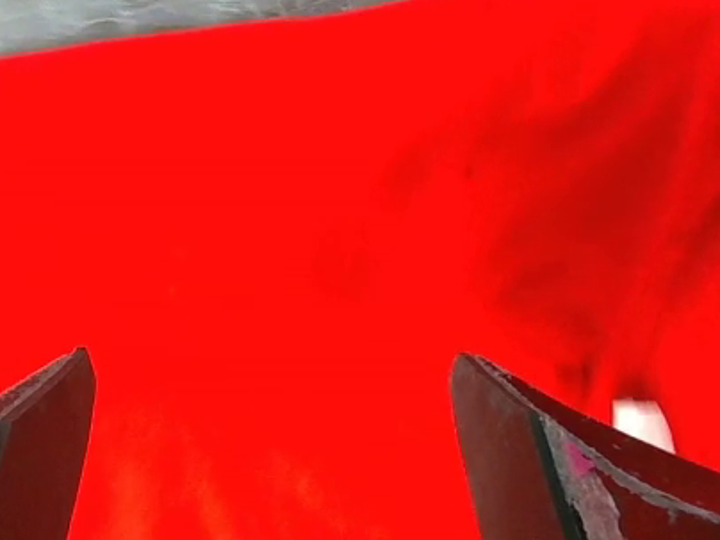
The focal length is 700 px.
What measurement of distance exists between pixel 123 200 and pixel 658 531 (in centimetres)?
15.7

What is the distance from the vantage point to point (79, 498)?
21.2 cm

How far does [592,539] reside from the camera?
88 mm

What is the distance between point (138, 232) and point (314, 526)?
3.91 inches

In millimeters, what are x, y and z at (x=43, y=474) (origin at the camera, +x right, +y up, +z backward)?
(-54, -35, -112)

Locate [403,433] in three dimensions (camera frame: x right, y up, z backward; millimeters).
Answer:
(11, -45, -192)

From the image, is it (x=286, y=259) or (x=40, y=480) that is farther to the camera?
(x=286, y=259)

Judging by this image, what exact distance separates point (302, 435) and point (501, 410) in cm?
8.7

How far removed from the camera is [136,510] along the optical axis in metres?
0.210

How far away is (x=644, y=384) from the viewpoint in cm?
18.2

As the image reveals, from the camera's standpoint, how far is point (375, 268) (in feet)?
0.586

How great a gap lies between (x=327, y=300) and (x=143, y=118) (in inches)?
2.80

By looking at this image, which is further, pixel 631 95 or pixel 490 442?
pixel 631 95

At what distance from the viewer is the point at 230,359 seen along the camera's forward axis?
0.630 ft

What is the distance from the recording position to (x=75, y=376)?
13.2 cm

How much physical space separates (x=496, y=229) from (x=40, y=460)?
11.5cm

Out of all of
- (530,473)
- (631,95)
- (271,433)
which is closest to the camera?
(530,473)

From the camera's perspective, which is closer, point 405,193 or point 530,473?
point 530,473

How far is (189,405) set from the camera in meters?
0.198

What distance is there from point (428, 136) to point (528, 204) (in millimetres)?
30

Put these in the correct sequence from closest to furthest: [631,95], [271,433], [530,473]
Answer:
[530,473] → [631,95] → [271,433]

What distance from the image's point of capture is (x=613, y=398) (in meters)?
0.185

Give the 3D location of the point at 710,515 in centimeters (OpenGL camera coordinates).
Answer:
(3.3, -2.4, -7.0)
